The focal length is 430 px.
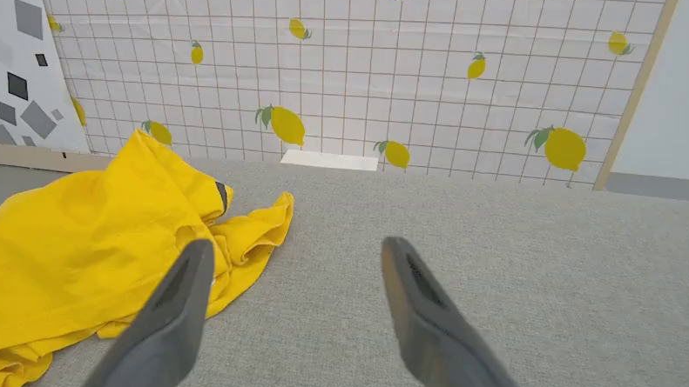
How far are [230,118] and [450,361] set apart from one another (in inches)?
39.02

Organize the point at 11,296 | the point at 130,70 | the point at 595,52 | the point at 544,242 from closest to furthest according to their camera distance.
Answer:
the point at 11,296 < the point at 544,242 < the point at 595,52 < the point at 130,70

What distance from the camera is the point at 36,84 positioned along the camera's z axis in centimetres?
100.5

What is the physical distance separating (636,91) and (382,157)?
482 millimetres

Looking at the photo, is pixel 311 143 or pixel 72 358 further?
pixel 311 143

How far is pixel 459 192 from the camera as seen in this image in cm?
43.7

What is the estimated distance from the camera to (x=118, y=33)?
92.2cm

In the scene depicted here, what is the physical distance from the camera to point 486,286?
0.308 metres

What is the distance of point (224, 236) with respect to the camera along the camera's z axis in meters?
0.296

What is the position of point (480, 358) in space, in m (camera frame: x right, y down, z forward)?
(0.023, 0.028, 0.073)

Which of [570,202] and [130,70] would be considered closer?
[570,202]

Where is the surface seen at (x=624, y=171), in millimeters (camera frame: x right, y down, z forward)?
(681, -51, 1135)

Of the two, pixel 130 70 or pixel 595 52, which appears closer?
pixel 595 52

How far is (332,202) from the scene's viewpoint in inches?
15.89

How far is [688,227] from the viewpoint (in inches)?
16.00

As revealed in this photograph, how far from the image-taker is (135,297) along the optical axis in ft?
0.810

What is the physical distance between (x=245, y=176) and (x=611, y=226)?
34.4 centimetres

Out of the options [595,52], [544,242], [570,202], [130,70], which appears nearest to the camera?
[544,242]

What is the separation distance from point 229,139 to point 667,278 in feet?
2.904

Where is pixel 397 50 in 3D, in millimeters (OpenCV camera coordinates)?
(102, -284, 881)

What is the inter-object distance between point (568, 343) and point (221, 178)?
0.337 metres

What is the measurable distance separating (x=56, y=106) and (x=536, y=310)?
118.9 centimetres

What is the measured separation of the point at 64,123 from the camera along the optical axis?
1.056m
